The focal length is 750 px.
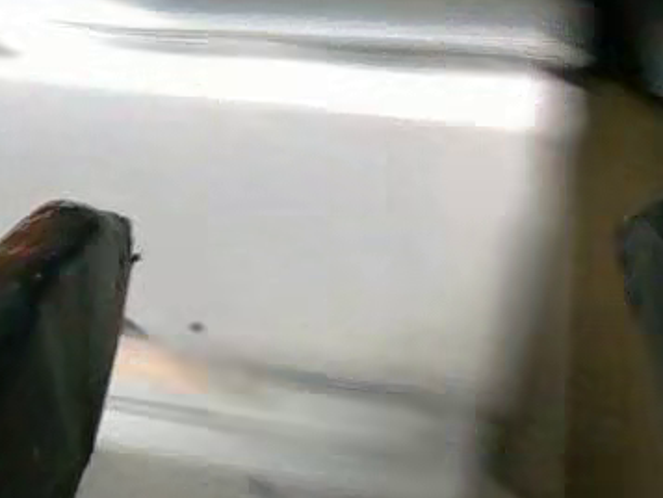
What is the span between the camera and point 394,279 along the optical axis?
28.9 centimetres

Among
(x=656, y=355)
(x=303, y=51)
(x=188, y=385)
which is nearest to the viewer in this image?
(x=656, y=355)

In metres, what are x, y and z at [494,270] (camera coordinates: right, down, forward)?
(0.058, 0.008, 0.273)

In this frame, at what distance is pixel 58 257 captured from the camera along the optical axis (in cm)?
7.6

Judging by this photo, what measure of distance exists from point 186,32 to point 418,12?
8.0 centimetres

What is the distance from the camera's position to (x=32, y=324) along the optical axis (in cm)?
6.8

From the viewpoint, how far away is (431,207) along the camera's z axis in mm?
260

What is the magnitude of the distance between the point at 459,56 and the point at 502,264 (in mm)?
77

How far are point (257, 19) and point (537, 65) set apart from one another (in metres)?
0.092

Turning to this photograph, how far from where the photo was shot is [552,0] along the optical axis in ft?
0.709

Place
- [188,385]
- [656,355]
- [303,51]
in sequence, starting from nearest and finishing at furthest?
1. [656,355]
2. [303,51]
3. [188,385]

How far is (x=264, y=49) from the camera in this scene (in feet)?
0.814

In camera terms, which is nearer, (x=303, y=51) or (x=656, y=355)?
(x=656, y=355)

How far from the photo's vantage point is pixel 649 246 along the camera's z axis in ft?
0.305

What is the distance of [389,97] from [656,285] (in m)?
0.157

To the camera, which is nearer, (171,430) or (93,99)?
(93,99)

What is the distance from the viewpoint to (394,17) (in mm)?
233

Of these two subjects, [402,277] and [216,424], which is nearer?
[402,277]

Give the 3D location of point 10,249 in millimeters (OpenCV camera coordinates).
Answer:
(-32, 0, 76)

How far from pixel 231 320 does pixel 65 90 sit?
0.407ft

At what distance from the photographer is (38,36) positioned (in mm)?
259

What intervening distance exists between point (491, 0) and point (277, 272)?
0.135m

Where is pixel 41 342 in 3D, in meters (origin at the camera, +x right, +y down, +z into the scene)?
(-0.027, 0.009, 0.070)
